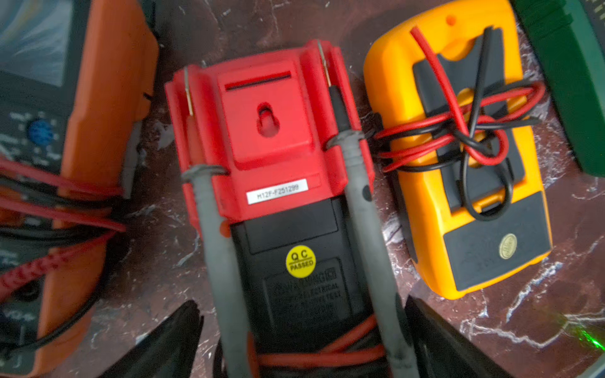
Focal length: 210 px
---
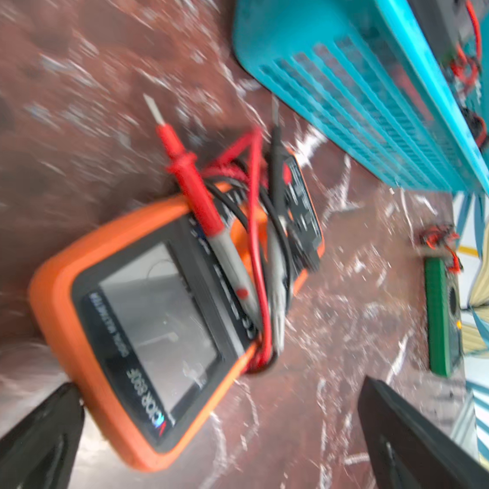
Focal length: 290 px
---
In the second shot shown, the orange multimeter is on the left.
